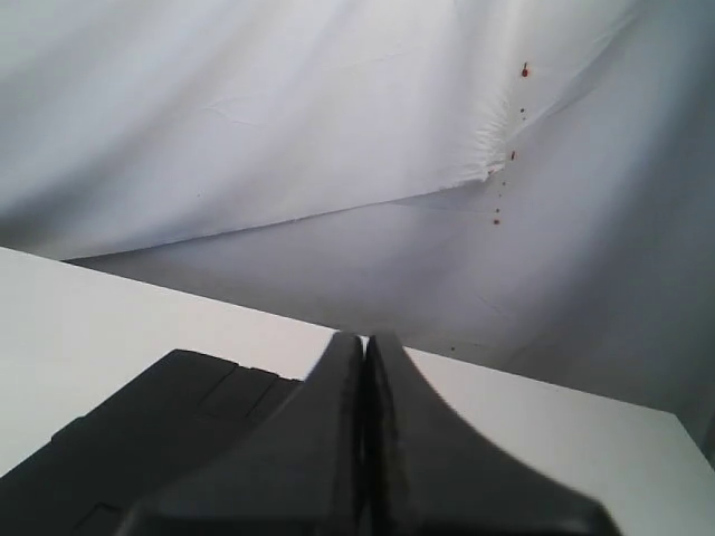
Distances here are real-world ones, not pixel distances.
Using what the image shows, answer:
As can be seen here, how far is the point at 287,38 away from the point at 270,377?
0.63m

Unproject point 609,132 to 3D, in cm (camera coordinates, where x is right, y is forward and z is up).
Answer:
(40.6, 89.2, 18.3)

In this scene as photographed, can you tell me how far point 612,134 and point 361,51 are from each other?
42.6 centimetres

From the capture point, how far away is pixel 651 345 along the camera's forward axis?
0.96 m

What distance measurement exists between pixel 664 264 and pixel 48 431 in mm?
902

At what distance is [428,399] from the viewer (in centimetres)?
8.7

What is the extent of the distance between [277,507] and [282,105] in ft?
3.05

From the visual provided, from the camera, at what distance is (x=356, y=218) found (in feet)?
3.19

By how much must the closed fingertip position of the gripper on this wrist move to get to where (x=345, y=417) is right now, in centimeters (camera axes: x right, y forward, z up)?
(-0.3, -3.9, 0.9)

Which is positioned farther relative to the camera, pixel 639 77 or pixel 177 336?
pixel 639 77

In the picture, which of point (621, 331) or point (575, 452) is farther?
point (621, 331)

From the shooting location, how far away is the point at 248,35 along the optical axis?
0.91m

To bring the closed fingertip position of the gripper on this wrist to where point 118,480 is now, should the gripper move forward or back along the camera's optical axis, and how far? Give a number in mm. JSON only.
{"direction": "forward", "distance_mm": 210}

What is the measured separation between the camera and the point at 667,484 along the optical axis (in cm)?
53.7

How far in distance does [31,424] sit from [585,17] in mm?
880

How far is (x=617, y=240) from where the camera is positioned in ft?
3.04

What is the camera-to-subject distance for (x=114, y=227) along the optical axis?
103.8 centimetres

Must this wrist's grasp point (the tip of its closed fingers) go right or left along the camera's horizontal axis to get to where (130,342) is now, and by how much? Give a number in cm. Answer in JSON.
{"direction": "left", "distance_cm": 24.7}

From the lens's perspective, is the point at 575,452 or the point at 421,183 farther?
the point at 421,183

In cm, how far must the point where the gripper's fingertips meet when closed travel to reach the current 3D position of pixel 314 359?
53.2

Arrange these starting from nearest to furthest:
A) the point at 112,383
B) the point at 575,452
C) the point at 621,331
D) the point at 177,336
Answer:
the point at 112,383, the point at 575,452, the point at 177,336, the point at 621,331

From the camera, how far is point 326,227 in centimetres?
98.6

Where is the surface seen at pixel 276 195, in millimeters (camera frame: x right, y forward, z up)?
(-143, 981, 89)

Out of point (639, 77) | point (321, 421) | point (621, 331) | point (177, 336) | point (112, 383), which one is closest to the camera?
point (321, 421)

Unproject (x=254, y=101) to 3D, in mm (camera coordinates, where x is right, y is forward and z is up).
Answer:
(-175, 942, 248)

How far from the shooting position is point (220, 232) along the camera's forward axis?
101.3cm

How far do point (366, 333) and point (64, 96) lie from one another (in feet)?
2.24
